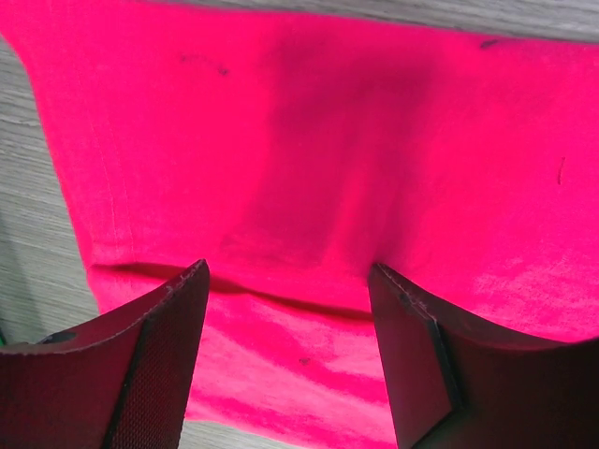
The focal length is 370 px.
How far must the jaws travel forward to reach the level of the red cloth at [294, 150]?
about 23 mm
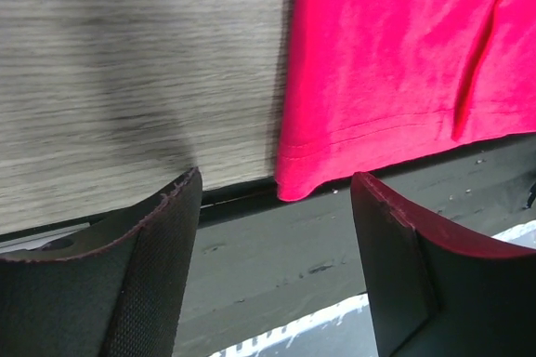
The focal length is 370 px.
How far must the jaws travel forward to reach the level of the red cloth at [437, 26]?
about 65 mm
